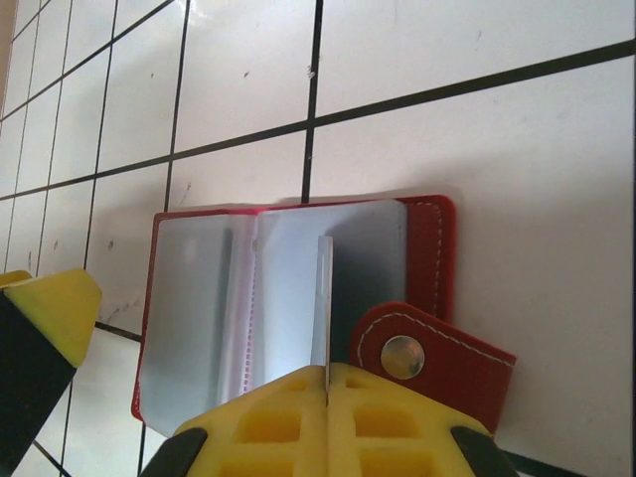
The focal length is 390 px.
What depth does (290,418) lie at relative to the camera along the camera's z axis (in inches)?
2.77

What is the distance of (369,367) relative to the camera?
100 mm

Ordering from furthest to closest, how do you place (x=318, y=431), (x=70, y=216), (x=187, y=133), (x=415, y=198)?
(x=70, y=216), (x=187, y=133), (x=415, y=198), (x=318, y=431)

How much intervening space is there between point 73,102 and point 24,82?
6.76 inches

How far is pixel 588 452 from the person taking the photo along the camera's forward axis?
0.287 feet

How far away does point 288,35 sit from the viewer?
16.5 centimetres

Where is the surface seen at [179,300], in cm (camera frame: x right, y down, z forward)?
(-6.2, 2.6, 17.5)

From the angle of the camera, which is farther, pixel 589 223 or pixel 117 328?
pixel 117 328

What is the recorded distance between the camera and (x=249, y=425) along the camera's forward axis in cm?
7.0

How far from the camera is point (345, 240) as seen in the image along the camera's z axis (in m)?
0.120

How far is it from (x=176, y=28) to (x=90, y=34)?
14.0cm

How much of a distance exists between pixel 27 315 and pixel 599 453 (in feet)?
0.531

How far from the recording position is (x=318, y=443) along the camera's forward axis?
2.33 inches

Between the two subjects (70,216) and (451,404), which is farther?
(70,216)

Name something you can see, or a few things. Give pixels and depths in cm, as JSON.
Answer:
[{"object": "open wallet", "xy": [433, 248], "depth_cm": 11.1}, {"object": "desk", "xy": [517, 149], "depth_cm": 10.4}]

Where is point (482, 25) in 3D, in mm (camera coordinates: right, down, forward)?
(48, -63, 113)

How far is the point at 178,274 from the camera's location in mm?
178

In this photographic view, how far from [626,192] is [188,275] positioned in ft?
0.509
